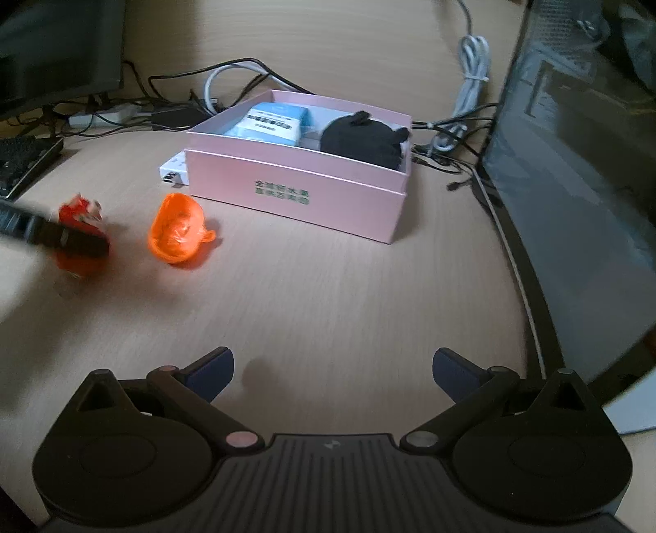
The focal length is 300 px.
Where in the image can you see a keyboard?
(21, 164)

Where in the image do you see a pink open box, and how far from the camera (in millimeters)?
[295,193], 240 millimeters

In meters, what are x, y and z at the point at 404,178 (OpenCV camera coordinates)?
(0.053, -0.071, 0.213)

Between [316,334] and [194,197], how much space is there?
18.6 centimetres

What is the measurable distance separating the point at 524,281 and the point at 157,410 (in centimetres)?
24.9

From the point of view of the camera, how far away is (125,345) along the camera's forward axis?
0.155m

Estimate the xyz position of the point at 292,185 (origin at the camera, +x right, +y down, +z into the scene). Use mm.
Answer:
(-32, -72, 236)

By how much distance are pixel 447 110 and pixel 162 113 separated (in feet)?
1.421

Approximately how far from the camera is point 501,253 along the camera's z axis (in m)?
0.278

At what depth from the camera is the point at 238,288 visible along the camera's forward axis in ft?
0.658

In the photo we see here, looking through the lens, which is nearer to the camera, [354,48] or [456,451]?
[456,451]

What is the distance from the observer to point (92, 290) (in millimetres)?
177

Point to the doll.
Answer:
[71,214]

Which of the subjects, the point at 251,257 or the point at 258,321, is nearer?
the point at 258,321

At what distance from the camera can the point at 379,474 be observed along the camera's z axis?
45mm

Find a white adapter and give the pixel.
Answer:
[174, 167]

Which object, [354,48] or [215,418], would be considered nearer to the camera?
[215,418]

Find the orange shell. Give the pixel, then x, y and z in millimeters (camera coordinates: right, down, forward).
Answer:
(178, 230), at (-116, -35, 210)

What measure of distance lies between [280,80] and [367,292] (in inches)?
13.29

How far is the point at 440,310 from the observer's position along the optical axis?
213mm

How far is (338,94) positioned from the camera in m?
0.401

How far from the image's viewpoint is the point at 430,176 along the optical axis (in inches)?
14.63

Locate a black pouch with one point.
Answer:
(365, 139)
